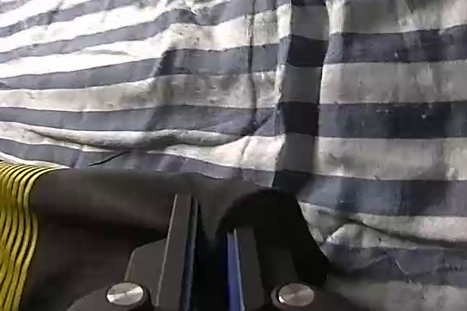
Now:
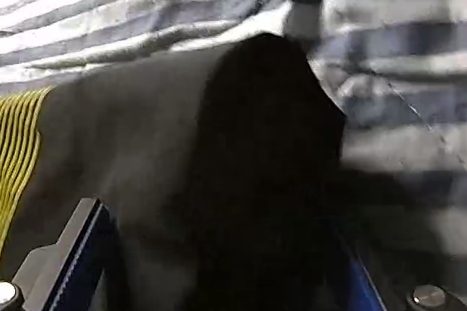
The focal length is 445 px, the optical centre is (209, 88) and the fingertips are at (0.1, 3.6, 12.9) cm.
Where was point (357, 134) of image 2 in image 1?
[341, 280]
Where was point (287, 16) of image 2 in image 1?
[281, 152]
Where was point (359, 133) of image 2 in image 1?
[343, 279]
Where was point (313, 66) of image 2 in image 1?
[304, 210]
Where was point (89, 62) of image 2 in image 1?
[86, 145]
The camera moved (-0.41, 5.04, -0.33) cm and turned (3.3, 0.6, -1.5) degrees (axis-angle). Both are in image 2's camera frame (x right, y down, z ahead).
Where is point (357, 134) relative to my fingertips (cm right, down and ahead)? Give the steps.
Match in image 1: (341, 280)
Lens distortion: too large to triangulate
Depth ≈ 11.2 cm
Right of the camera ≈ 3.9 cm
Down from the camera ≈ 1.2 cm
From the fingertips = (right, down, depth) − fingertips = (3.9, 1.2, 11.2) − (0.1, 3.6, 12.9) = (3.8, -2.4, -1.7) cm
Between the fingers? no
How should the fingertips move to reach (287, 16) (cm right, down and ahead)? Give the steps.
Match in image 1: (281, 152)
Lens distortion: small
Without the rotation = (281, 152) rotated by (-3.3, -0.6, 1.5) degrees = (275, 180)
Shift in y = 180 − 16 = 164 px
Pixels from centre = 180 − 88 = 92 px
Depth = (focal length × move down − pixels from centre × move ahead) ÷ shift = (445 × 5.04 − 92 × (-0.33)) ÷ 164 = (2242.8 − (-30.36)) ÷ 164 = 2273.16 ÷ 164 = 13.9 cm
Right of the camera = (x − centre x) × depth ÷ focal length = (287 − 209) × 13.9 ÷ 445 = 2.4 cm
Down from the camera = (y − centre y) × depth ÷ focal length = (16 − 88) × 13.9 ÷ 445 = -2.2 cm
From the fingertips = (right, down, depth) − fingertips = (2.4, -2.2, 13.9) − (0.1, 3.6, 12.9) = (2.3, -5.8, 1.0) cm
Between the fingers? no
